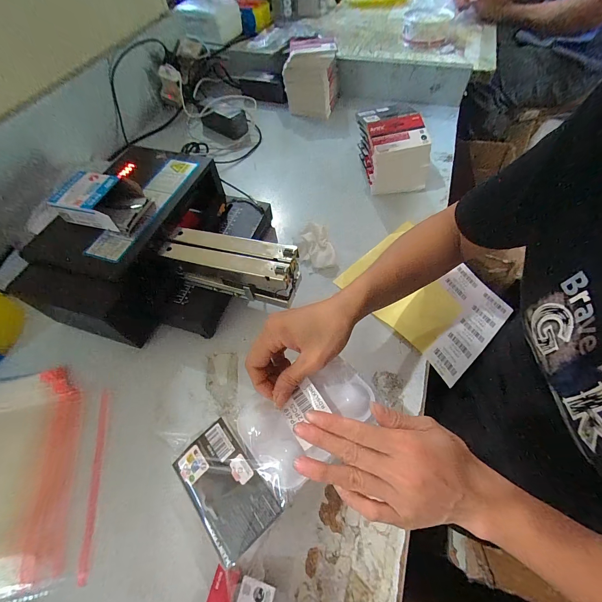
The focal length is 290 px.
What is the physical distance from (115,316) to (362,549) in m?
0.403

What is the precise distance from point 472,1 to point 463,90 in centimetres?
32.2

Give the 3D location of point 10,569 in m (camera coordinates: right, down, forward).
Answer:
(-0.304, 0.282, 0.303)

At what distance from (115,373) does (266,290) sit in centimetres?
24.6

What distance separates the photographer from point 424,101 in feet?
2.389

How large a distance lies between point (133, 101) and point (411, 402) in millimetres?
973

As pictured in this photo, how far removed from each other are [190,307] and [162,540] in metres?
0.274

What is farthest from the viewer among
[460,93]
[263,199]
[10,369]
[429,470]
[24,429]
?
[460,93]

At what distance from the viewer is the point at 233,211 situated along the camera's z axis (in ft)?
1.701

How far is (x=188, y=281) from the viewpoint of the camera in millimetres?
415

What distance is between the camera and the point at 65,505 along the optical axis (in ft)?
1.094

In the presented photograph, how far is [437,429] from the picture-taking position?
237 millimetres

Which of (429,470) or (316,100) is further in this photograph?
(316,100)

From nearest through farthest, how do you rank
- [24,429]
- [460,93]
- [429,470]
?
[429,470], [24,429], [460,93]

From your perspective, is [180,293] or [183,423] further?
[180,293]

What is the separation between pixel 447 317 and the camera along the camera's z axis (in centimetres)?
44.4

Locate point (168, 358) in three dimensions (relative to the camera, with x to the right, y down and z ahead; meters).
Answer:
(-0.191, 0.084, 0.421)

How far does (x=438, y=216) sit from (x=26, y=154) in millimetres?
724

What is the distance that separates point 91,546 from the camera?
311mm

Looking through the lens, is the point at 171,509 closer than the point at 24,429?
Yes

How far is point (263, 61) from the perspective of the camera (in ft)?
2.572

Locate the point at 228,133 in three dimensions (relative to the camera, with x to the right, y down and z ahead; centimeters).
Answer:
(-17.9, -41.8, 73.6)

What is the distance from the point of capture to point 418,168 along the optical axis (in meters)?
0.540
